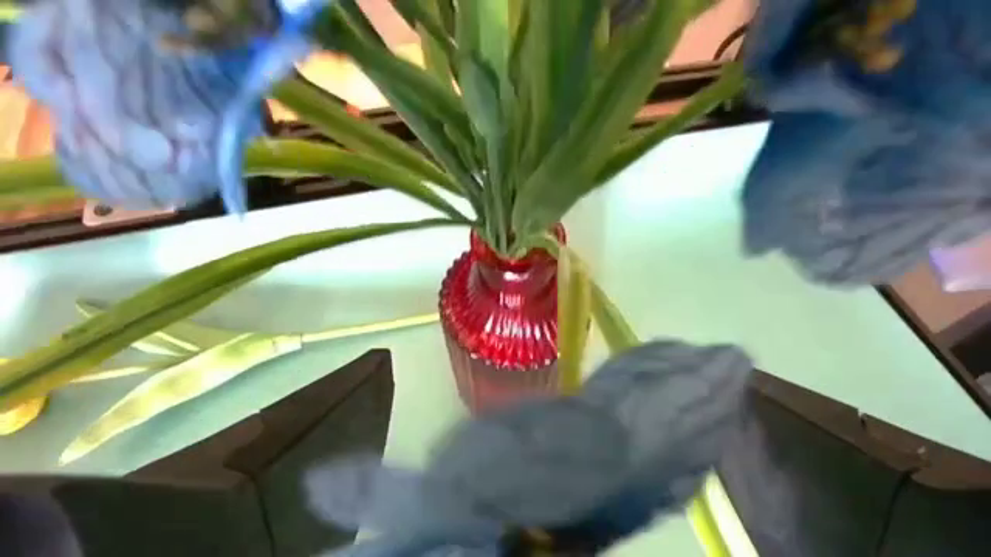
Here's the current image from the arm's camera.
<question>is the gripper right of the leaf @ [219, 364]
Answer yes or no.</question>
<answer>yes</answer>
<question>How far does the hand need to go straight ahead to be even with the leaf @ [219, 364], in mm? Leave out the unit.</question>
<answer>121</answer>
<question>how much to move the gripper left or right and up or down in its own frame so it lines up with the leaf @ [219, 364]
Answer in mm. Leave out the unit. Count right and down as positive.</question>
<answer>-149, 67</answer>
